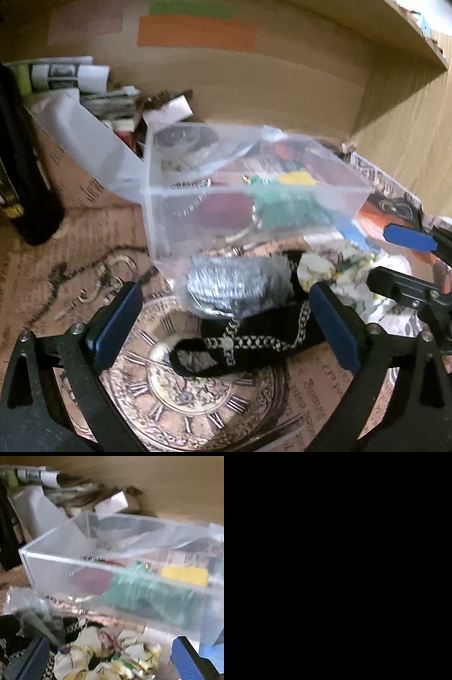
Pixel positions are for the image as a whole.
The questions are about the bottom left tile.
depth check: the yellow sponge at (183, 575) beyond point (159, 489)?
Nope

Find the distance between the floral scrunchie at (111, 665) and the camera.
~12.6 centimetres

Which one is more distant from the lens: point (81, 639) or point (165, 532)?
Point (165, 532)

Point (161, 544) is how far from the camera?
~33.7 centimetres

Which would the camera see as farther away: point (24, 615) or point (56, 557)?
Point (56, 557)

